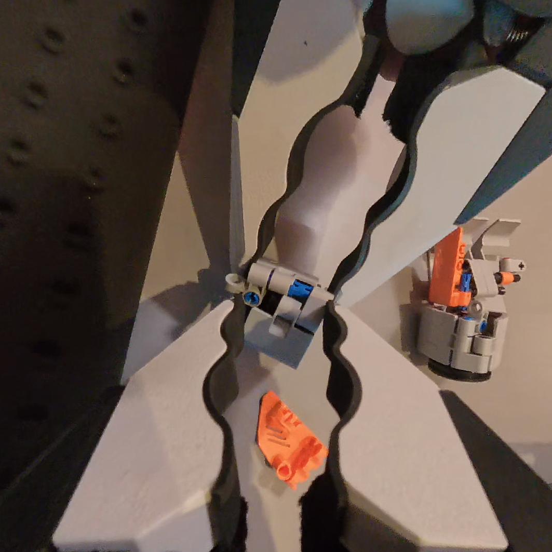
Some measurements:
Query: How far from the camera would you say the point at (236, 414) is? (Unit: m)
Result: Close to 0.179 meters.
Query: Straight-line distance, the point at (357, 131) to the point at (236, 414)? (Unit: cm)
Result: approx 16.1 centimeters
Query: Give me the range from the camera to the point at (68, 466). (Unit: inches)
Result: Roughly 2.7 inches from the viewpoint.
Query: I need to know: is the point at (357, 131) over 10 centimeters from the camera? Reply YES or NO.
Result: YES
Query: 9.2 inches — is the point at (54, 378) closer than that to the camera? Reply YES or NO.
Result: YES
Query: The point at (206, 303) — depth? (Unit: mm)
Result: The camera is 184 millimeters from the point at (206, 303).
